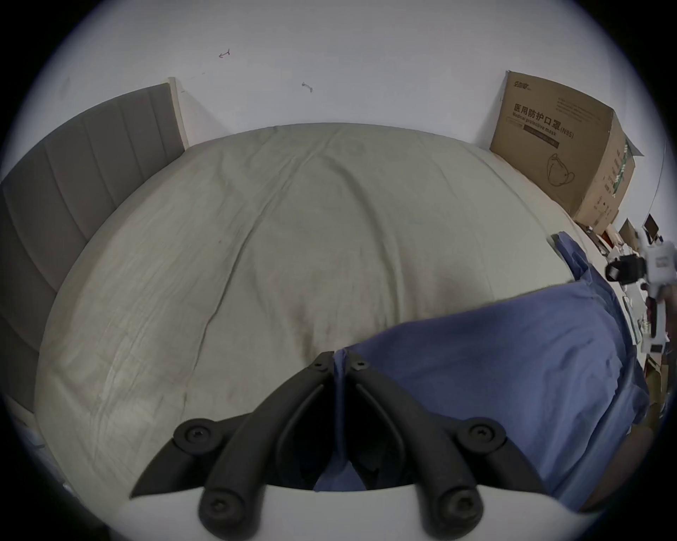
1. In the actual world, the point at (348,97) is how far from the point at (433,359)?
910mm.
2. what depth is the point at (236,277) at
167mm.
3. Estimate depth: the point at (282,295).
156mm.
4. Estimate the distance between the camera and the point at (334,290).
161mm.
